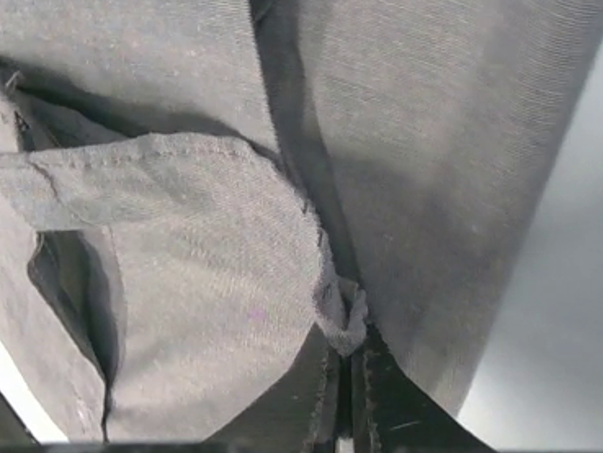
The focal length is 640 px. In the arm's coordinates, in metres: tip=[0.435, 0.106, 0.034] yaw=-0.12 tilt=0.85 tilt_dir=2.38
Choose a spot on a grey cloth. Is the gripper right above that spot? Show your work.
Grey cloth: pixel (445, 74)
Spot straight below the gripper: (384, 301)
Error right in the image ≈ 0.014 m
Error up in the image ≈ 0.056 m
Image right, in the arm's axes = (cos(yaw), sin(yaw)) = (cos(-0.12), sin(-0.12)) = (0.993, -0.120)
Image up, in the arm's axes = (-sin(yaw), cos(yaw)) = (0.120, 0.993)
Move = error right × image right + error up × image up = 0.014 × (0.993, -0.120) + 0.056 × (0.120, 0.993) = (0.021, 0.054) m
New position = tip + move = (0.435, 0.106) + (0.021, 0.054) = (0.456, 0.160) m
Length of the move = √(0.021² + 0.054²) = 0.058 m
Lined up (within 0.02 m)? 0.058 ≥ 0.02, so no
